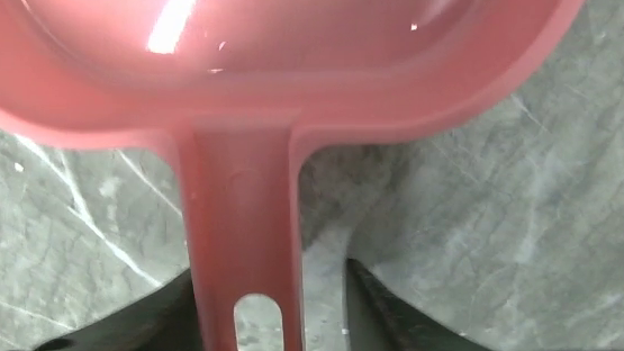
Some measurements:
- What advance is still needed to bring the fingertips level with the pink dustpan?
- 22mm in the pointing direction.
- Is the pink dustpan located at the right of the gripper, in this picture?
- no
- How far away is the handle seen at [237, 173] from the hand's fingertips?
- 61mm away.
